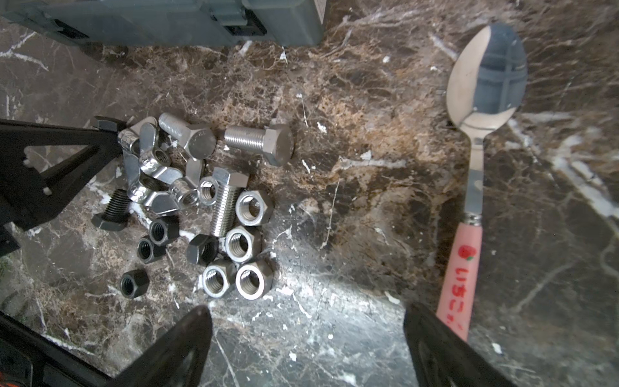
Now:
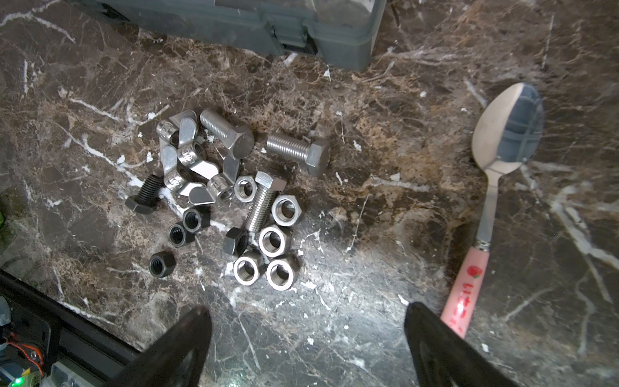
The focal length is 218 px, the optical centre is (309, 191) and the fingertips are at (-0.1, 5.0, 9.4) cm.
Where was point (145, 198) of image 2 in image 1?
[113, 214]
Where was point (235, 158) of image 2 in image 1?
[196, 158]
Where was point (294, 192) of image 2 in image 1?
[260, 188]
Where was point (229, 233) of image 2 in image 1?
[193, 240]
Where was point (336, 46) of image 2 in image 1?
[275, 14]
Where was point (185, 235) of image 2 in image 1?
[153, 249]
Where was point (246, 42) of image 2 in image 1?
[200, 39]
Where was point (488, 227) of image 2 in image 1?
[477, 197]
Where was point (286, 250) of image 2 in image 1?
[255, 253]
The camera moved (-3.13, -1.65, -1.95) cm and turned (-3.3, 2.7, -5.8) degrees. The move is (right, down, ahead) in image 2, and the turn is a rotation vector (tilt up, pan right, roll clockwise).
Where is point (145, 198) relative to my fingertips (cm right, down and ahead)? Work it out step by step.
In image 1: (113, 214)
Lens distortion: small
Without the rotation = (113, 214) rotated by (3.3, -2.7, 5.8) degrees = (93, 181)
Disparity in x = 93 - 145 = -52 px
Pixels from centre = 93 - 309 = -216 px
Depth = (focal length * move right - pixels from centre * move ahead) / disparity = (218 * (-3.13) - (-216) * (-1.95)) / (-52) = (-682.34 - 421.2) / (-52) = -1103.54 / (-52) = 21.2 cm
Right of the camera = (x - centre x) * depth / focal length = (145 - 309) * 21.2 / 218 = -15.9 cm
Down from the camera = (y - centre y) * depth / focal length = (198 - 191) * 21.2 / 218 = 0.7 cm
Offset = (right, down, depth) - fingertips = (-15.9, 0.7, 21.2) - (-0.1, 5.0, 9.4) = (-15.8, -4.3, 11.8) cm
Would the fingertips close on that exact spot? no
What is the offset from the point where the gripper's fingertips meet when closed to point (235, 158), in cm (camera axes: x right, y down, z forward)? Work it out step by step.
In image 1: (196, 158)
Lens distortion: small
Without the rotation = (196, 158) rotated by (3.3, -2.7, 5.8) degrees = (186, 132)
Disparity in x = 186 - 235 = -49 px
Pixels from centre = 186 - 309 = -123 px
Depth = (focal length * move right - pixels from centre * move ahead) / disparity = (218 * (-3.13) - (-123) * (-1.95)) / (-49) = (-682.34 - 239.85) / (-49) = -922.19 / (-49) = 18.8 cm
Right of the camera = (x - centre x) * depth / focal length = (235 - 309) * 18.8 / 218 = -6.4 cm
Down from the camera = (y - centre y) * depth / focal length = (158 - 191) * 18.8 / 218 = -2.8 cm
Offset = (right, down, depth) - fingertips = (-6.4, -2.8, 18.8) - (-0.1, 5.0, 9.4) = (-6.3, -7.8, 9.4) cm
Would the fingertips close on that exact spot? no
